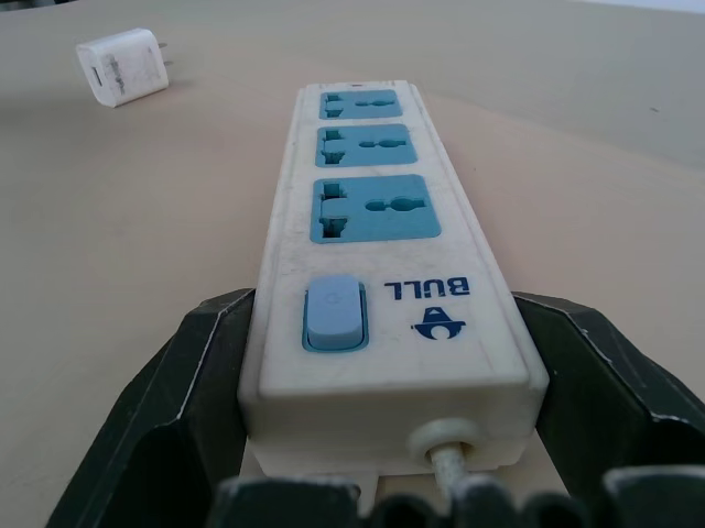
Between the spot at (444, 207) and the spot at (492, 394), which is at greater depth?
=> the spot at (444, 207)
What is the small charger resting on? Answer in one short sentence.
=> The charger is resting on a flat, light-coloured surface.
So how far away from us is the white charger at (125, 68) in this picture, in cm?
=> roughly 28.9 cm
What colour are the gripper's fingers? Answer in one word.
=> Black
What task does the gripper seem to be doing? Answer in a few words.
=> Gripping a power strip
